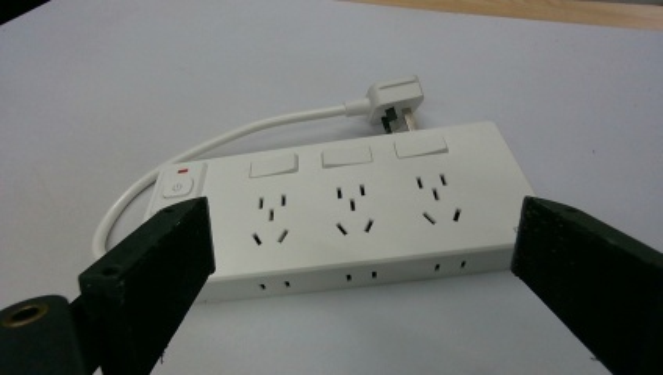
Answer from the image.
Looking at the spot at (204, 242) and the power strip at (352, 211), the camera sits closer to the spot at (204, 242).
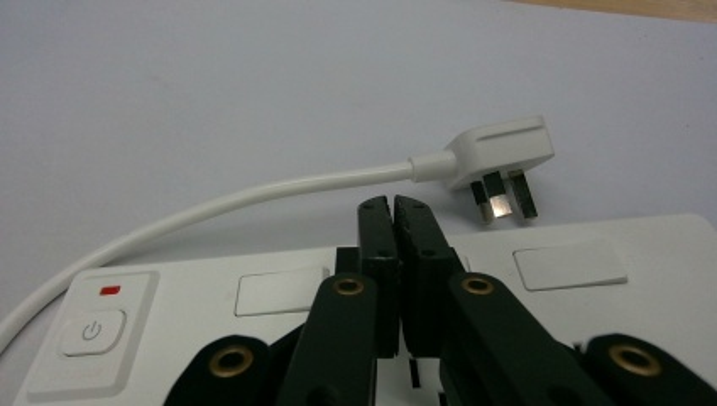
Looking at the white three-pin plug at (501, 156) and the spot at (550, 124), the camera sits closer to the white three-pin plug at (501, 156).
